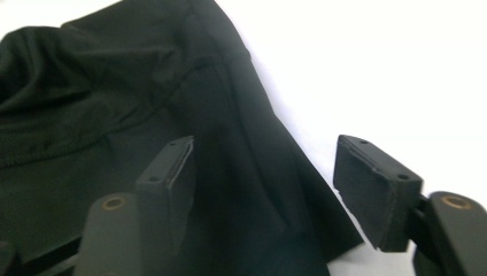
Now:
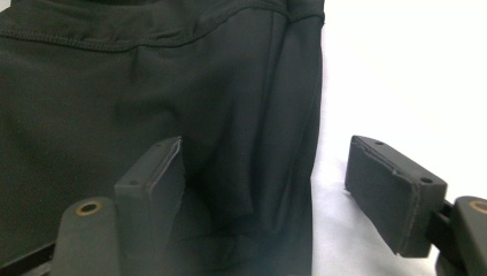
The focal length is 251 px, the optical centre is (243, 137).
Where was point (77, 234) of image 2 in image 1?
on the gripper
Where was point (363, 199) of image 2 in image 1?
on the gripper
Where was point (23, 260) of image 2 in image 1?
on the gripper
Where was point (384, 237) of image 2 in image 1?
on the gripper
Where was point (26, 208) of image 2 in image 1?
out of view
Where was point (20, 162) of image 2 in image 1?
out of view
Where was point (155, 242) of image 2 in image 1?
on the gripper
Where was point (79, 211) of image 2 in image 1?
on the gripper
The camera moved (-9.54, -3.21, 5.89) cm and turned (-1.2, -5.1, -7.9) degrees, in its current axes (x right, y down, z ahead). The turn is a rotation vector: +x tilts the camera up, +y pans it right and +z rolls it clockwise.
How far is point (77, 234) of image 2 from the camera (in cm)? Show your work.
Match in image 1: it moves with the camera, so can't triangulate
Depth: about 5.5 cm
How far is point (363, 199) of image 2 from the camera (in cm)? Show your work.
Match in image 1: it moves with the camera, so can't triangulate
Depth: about 9.2 cm
